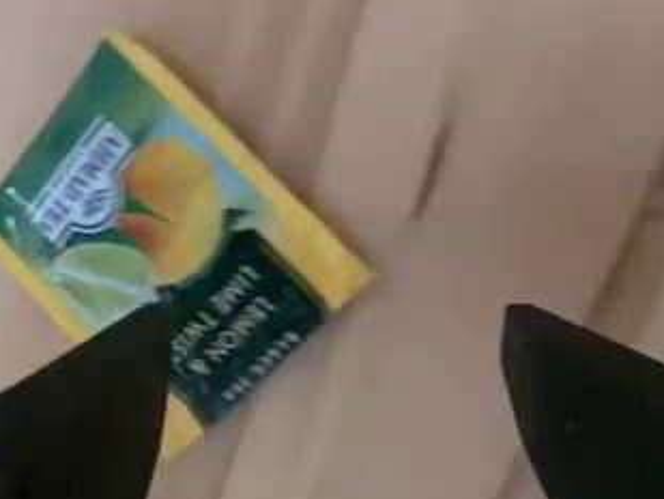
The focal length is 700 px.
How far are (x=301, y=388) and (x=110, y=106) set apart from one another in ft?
0.244

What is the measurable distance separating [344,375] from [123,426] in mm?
75

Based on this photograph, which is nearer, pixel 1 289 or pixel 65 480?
pixel 65 480

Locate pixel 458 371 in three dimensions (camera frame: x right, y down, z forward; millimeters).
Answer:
(25, 25, 145)

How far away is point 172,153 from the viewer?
14.6 cm

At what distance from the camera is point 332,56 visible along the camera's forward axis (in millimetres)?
137

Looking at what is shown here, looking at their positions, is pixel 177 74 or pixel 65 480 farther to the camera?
pixel 177 74

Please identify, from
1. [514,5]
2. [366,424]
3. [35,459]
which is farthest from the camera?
[366,424]

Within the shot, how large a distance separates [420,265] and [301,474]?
0.182 ft

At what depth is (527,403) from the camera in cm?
10.1

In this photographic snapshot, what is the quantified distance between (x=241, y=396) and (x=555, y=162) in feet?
0.268

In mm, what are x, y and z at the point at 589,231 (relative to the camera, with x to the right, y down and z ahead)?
(48, -4, 134)

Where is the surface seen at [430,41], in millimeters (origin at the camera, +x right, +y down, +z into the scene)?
(19, -40, 133)

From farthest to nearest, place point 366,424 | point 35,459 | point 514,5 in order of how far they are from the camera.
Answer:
point 366,424 > point 514,5 > point 35,459

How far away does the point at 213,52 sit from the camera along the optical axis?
142 millimetres

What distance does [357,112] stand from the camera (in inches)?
5.46

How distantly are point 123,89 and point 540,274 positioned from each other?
0.094 meters

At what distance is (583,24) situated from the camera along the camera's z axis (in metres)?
0.127

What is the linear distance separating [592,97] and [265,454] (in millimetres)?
102

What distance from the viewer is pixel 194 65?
14.4cm

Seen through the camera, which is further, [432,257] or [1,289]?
[1,289]

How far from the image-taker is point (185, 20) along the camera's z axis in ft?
0.468

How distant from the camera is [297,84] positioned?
0.140 meters
